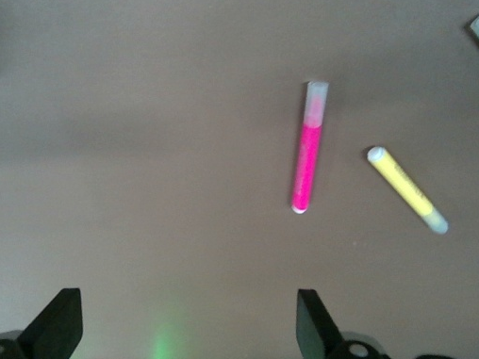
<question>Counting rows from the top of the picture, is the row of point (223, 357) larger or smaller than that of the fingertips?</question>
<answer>larger</answer>
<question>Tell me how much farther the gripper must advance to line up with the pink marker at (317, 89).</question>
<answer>5.4 inches</answer>
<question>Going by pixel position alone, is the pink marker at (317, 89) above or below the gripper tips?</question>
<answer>above</answer>
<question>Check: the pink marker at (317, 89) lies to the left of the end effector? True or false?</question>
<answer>false</answer>
